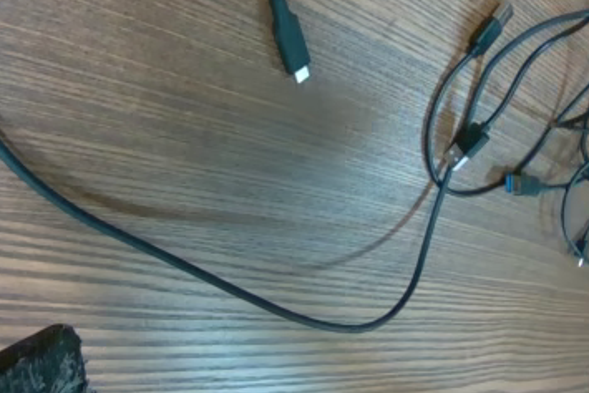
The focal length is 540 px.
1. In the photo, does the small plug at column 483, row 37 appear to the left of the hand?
no
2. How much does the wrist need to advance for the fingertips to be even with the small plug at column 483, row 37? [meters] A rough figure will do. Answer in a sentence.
The axial distance from the jaws to the small plug at column 483, row 37 is 0.22 m.
